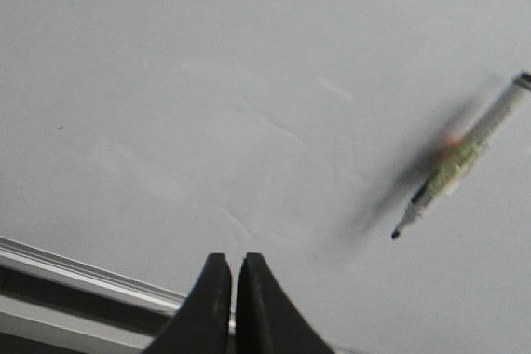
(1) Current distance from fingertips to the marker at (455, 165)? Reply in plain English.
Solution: The distance separating the marker at (455, 165) from the fingertips is 224 mm.
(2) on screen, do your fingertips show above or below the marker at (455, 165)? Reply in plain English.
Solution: In the photo, the fingertips are below the marker at (455, 165).
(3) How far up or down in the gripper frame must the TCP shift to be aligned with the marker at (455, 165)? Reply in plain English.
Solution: The TCP, moving up or down in the tool frame to center on the marker at (455, 165), needs to go 36 mm down.
